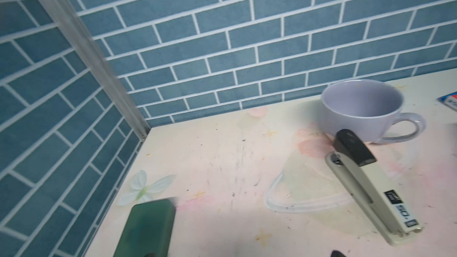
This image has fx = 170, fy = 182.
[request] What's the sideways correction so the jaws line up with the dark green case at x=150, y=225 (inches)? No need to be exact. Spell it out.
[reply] Left: six inches
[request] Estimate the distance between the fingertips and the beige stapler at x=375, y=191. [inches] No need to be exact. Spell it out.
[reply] Eight inches
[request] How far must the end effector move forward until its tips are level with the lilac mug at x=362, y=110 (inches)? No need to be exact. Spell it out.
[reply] Eleven inches
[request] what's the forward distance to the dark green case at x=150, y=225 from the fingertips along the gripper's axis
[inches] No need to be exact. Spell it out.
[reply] Five inches
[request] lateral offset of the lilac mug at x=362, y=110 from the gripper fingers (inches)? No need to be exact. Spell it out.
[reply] Right: nine inches
